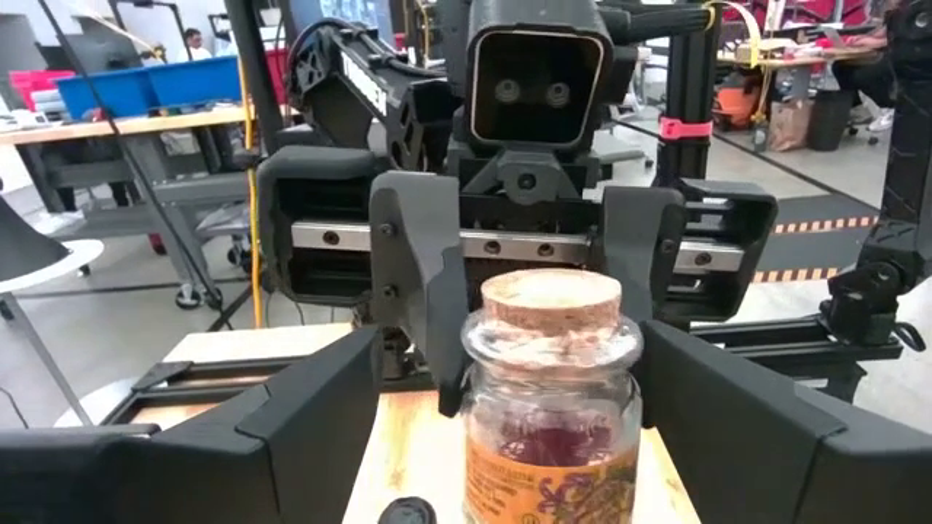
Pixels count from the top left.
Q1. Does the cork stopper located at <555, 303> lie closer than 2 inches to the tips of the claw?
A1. Yep.

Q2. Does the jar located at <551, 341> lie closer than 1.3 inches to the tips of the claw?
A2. Yep.

